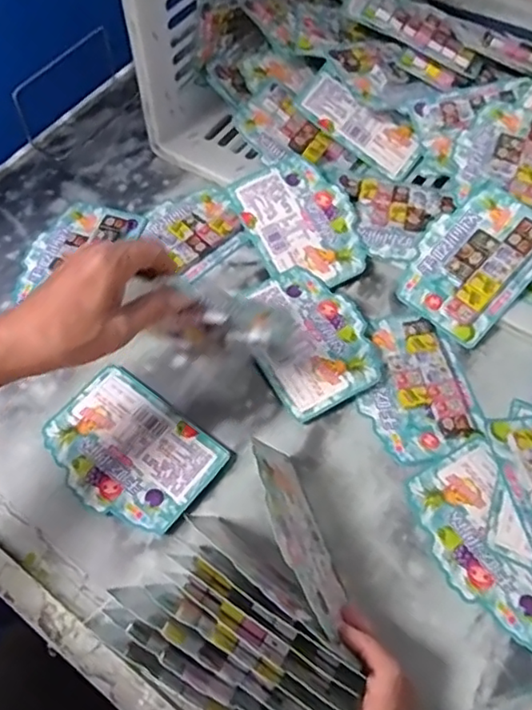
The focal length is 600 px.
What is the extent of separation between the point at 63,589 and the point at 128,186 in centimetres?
42.8

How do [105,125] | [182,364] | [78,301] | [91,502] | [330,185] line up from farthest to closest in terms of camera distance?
[105,125] → [330,185] → [182,364] → [91,502] → [78,301]

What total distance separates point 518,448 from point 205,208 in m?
0.390

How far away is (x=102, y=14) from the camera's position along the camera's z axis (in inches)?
26.78

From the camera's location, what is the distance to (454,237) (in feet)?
1.933

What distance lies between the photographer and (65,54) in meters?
0.664

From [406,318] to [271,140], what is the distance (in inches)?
9.25

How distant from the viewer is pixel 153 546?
0.470m

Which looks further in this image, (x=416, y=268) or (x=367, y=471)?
(x=416, y=268)

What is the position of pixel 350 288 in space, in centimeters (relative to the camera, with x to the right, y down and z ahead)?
(8.2, -6.6, 59.6)

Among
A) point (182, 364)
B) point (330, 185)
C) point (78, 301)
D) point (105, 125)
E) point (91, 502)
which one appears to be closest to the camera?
point (78, 301)

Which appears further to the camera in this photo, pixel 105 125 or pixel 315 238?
pixel 105 125

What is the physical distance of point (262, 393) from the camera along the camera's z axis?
54.0 centimetres

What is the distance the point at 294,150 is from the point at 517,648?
48.9 centimetres

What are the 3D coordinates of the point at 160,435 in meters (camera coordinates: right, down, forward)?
(-0.090, 0.068, 0.509)

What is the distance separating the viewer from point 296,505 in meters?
0.454

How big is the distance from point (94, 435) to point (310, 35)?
0.491m

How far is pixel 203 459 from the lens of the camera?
0.498 meters

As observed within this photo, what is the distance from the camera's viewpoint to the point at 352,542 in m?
0.480

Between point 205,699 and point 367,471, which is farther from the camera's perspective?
point 367,471

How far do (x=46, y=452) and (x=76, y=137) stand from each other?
1.329 ft

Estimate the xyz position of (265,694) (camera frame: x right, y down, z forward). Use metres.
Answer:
(-0.001, 0.206, 0.367)

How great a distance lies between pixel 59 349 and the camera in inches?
14.10
